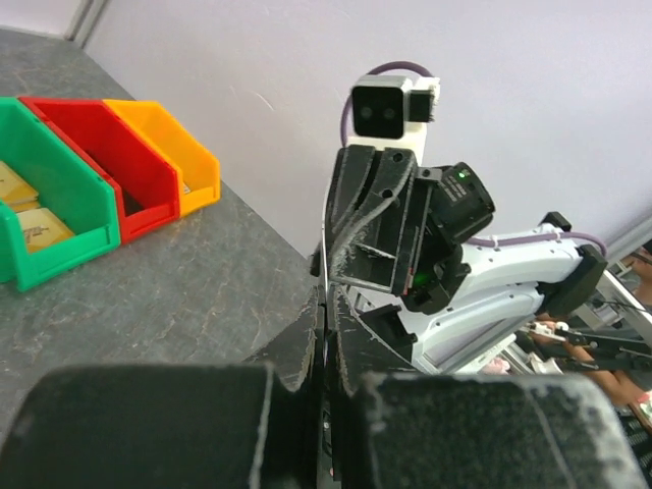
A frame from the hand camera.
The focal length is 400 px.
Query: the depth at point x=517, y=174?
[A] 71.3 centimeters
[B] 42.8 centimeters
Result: A
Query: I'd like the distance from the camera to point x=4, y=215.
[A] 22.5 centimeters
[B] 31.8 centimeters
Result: B
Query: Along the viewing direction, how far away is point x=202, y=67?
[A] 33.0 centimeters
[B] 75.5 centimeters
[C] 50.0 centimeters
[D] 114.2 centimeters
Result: B
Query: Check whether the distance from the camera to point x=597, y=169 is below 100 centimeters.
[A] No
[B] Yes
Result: B
